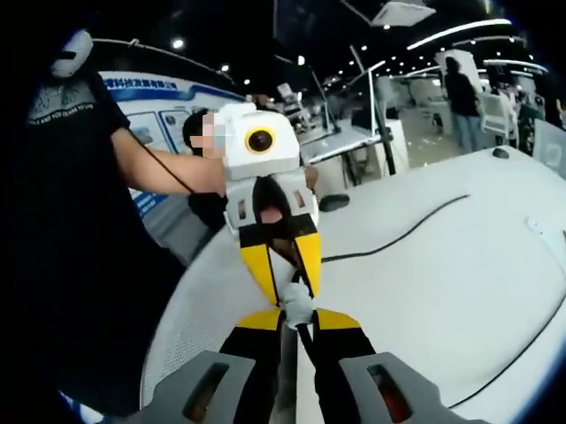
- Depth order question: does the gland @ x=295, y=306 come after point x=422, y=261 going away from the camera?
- Nope
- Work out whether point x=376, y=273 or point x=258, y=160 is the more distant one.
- Point x=376, y=273
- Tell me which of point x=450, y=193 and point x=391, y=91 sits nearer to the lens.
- Point x=450, y=193
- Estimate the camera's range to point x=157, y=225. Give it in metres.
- 1.199 meters
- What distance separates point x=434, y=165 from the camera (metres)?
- 0.537 meters
